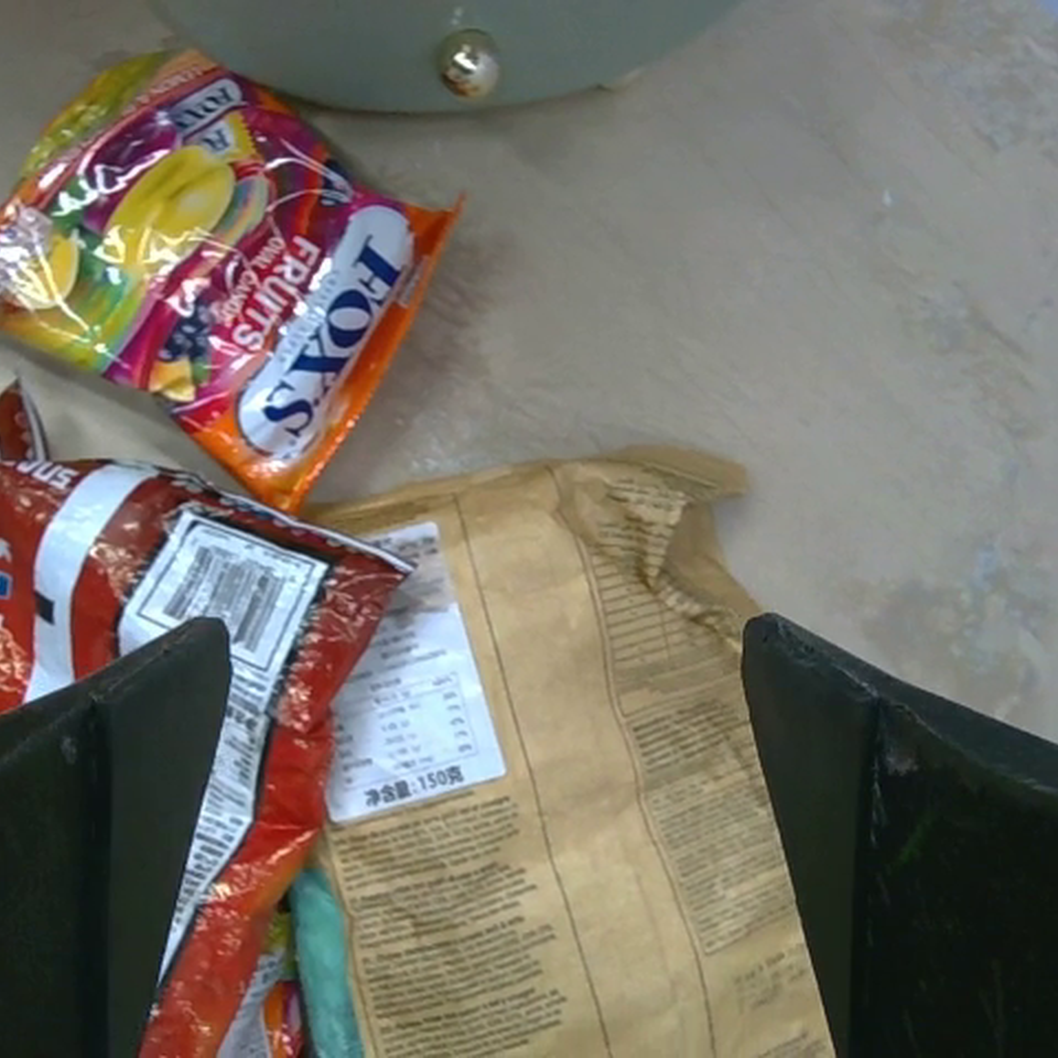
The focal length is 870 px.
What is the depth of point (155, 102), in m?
0.301
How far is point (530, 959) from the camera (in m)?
0.272
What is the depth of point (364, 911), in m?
0.276
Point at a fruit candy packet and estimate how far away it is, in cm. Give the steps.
Position in the image: (184, 247)
Edge pixels: (34, 153), (385, 369)
Apparent size = √((385 - 34)² + (369 - 153)²) = 412 px
Real size ≈ 14.5 cm
Depth = focal length · real size / apparent size = 870 · 14.5 / 412 = 30.6 cm
